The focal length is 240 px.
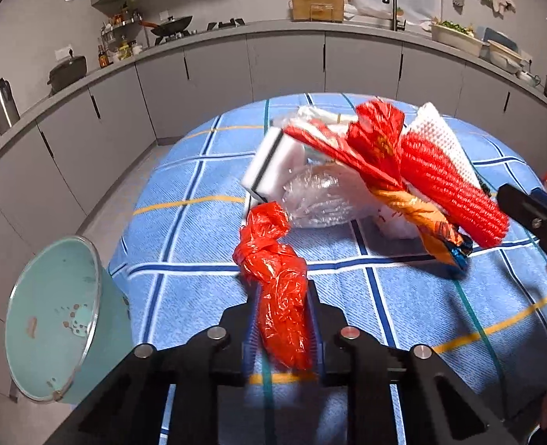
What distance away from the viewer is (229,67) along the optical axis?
120.1cm

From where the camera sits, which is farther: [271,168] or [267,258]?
[271,168]

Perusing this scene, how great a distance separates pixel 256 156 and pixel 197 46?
1.428 metres

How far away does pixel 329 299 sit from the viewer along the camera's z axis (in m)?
0.153

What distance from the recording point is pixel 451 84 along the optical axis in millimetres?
955

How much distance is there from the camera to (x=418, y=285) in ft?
0.512

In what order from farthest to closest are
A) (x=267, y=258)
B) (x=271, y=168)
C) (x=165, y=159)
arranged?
(x=165, y=159) > (x=271, y=168) > (x=267, y=258)

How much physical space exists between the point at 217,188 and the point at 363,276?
0.163 metres

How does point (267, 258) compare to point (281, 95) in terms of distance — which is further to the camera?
point (281, 95)

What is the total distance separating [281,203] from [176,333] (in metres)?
0.117

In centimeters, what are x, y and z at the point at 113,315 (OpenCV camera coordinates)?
(-16.8, 9.5, 19.7)

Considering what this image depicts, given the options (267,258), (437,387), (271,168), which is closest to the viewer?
(437,387)

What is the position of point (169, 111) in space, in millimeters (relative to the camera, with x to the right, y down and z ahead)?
(-738, -787, 1471)

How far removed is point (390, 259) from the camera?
0.571 feet

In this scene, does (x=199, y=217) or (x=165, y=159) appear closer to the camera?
(x=199, y=217)

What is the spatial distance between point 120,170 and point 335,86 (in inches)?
56.44

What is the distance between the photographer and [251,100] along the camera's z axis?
135.0cm

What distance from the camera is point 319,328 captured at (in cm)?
8.2

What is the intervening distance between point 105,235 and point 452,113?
217.1cm

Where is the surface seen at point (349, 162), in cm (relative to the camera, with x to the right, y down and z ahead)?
(4.8, -3.8, 14.5)

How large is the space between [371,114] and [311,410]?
185mm

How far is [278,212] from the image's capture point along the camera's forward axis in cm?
15.4

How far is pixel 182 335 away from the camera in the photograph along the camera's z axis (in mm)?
131
